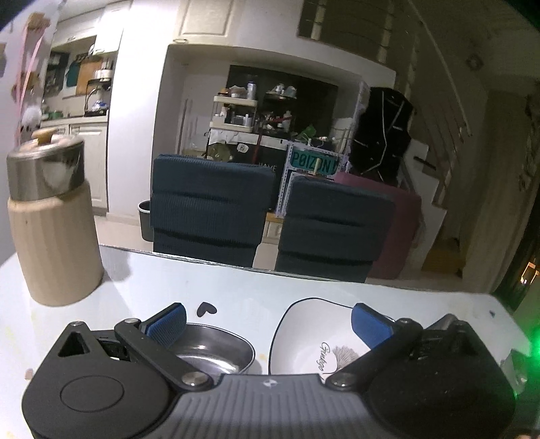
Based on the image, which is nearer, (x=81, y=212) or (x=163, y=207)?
(x=81, y=212)

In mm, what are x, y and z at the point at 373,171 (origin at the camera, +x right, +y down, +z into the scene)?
(791, -577, 1763)

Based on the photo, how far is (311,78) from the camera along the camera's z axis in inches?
70.62

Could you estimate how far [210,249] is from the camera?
83.5 cm

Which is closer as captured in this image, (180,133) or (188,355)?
(188,355)

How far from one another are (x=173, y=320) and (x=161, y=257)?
1.129 feet

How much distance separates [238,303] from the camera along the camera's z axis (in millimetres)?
370

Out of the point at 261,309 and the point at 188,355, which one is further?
the point at 261,309

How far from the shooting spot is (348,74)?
4.869ft

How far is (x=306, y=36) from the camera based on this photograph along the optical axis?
1.312m

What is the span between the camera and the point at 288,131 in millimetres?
1829

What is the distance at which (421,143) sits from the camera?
65.62 inches

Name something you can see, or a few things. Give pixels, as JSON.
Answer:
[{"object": "steel lid", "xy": [46, 172]}]

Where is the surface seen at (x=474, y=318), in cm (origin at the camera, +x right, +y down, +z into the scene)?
(47.6, 16.6, 42.8)

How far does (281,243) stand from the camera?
2.710 feet

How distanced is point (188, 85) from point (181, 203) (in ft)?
5.702

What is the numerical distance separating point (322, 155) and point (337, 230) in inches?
45.98

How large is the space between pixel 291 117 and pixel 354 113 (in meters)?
0.498
